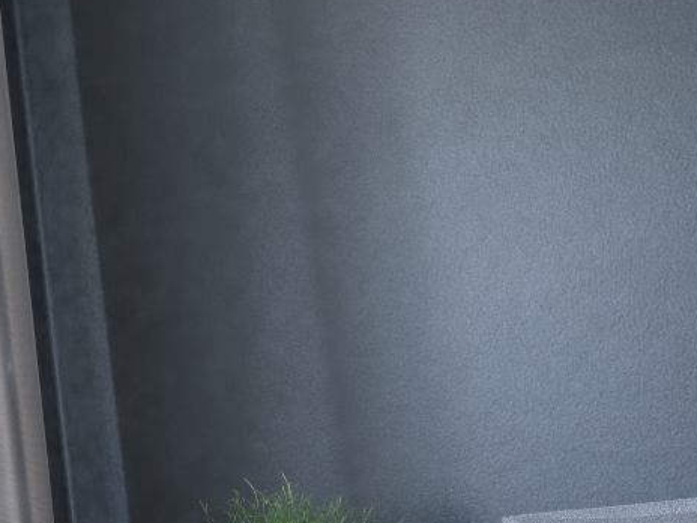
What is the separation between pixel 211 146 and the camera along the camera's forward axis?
11.8 feet

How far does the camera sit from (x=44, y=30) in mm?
3917

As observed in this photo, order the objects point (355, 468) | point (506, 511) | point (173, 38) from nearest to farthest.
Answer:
point (506, 511), point (355, 468), point (173, 38)

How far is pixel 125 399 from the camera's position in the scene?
368 centimetres

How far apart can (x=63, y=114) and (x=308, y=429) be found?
3.85ft

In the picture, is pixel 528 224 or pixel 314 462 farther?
pixel 314 462

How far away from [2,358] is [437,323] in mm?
1049

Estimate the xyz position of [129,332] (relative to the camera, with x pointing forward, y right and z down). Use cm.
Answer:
(369, -59, 20)

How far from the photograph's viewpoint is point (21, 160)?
3.87 m

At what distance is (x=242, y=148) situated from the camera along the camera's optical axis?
3552mm

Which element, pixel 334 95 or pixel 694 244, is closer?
pixel 694 244

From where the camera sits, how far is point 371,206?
11.0 feet

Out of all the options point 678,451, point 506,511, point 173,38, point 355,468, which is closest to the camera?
point 678,451

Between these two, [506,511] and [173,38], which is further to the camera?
[173,38]

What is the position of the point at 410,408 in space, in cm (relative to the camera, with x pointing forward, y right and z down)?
(325, 15, 36)

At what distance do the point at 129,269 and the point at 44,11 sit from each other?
2.62 feet

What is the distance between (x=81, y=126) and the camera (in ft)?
12.5

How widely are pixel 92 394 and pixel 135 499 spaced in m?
0.32

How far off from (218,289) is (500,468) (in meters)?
0.92

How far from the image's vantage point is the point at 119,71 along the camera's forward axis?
377 cm

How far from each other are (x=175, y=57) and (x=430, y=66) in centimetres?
77

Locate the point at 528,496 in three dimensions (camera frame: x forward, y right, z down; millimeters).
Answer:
(3073, 419, 550)

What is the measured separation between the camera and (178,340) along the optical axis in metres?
3.61
